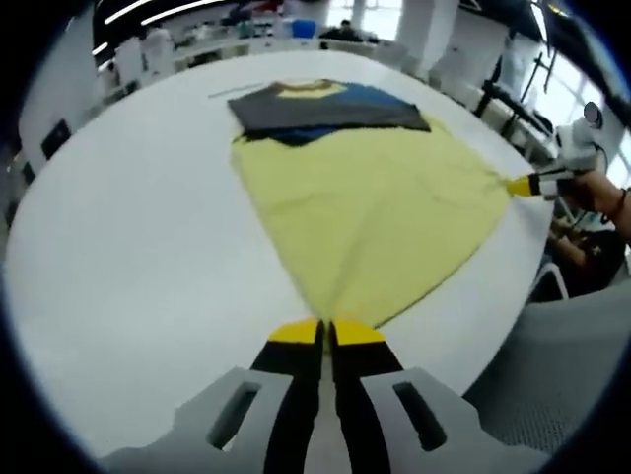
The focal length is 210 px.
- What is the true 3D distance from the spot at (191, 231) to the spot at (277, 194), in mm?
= 80
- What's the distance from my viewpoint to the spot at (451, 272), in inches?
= 5.8
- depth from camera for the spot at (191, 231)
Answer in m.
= 0.147
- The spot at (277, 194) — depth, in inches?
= 6.9
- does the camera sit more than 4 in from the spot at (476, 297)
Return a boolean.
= true
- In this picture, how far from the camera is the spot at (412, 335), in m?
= 0.118
